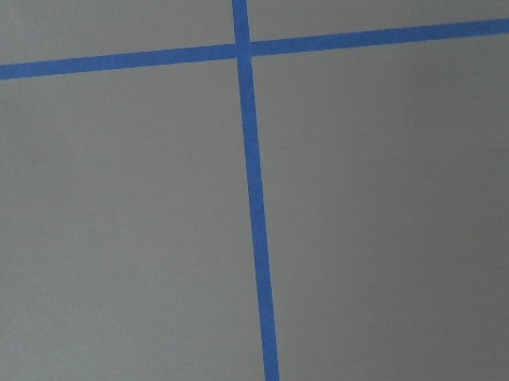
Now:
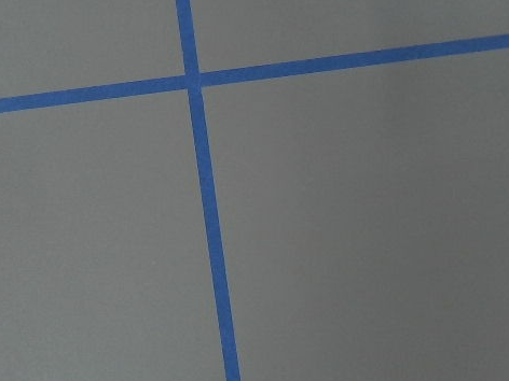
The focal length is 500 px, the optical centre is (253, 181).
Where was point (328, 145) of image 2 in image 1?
[380, 123]
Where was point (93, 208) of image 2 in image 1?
[135, 177]
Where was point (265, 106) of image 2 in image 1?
[317, 78]
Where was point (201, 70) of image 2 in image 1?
[251, 39]
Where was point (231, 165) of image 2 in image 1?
[278, 139]
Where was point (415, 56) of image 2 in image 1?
[479, 32]
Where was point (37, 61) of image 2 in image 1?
[84, 24]
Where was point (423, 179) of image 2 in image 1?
[479, 162]
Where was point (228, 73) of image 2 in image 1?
[279, 43]
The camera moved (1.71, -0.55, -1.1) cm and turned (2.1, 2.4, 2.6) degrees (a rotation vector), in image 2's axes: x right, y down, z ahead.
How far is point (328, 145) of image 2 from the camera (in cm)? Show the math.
In image 1: (380, 123)
Lens distortion: small
Corrected for the turn = (380, 123) rotated by (-2.1, -2.4, -2.6) degrees = (355, 137)
Disparity in x = 355 − 328 = 27 px
Pixels from centre = 355 − 253 = 102 px
Depth = (focal length × move right − pixels from centre × move ahead) / disparity = (500 × 1.71 − 102 × (-1.1)) / 27 = (855 − (-112.2)) / 27 = 967.2 / 27 = 35.8 cm
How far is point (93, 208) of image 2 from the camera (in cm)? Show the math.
In image 1: (135, 177)
Lens distortion: small
Corrected for the turn = (135, 177) rotated by (-2.1, -2.4, -2.6) degrees = (113, 201)
Disparity in x = 113 − 93 = 20 px
Pixels from centre = 113 − 253 = -140 px
Depth = (focal length × move right − pixels from centre × move ahead) / disparity = (500 × 1.71 − (-140) × (-1.1)) / 20 = (855 − 154) / 20 = 701 / 20 = 35.0 cm
